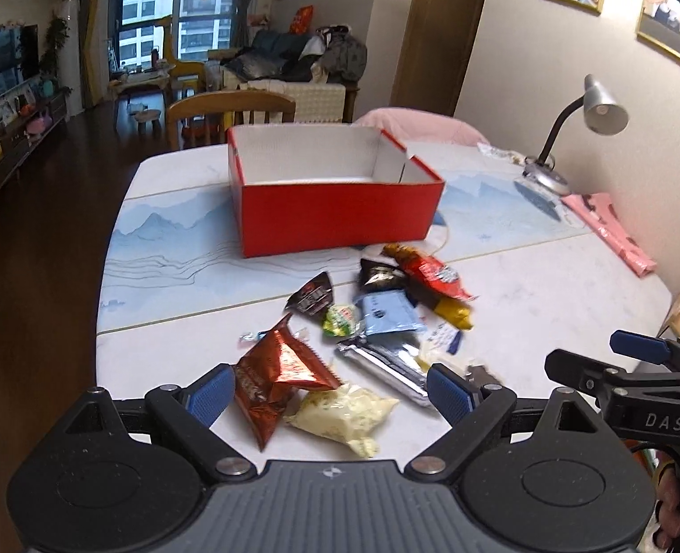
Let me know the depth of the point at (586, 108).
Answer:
Approx. 601 millimeters
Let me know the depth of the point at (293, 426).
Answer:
Approx. 271 millimeters
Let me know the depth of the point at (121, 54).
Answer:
Approx. 3077 millimeters
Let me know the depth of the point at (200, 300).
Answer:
Approx. 356 millimeters
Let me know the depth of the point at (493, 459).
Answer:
Approx. 57 millimeters
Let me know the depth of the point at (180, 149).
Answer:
Approx. 967 millimeters
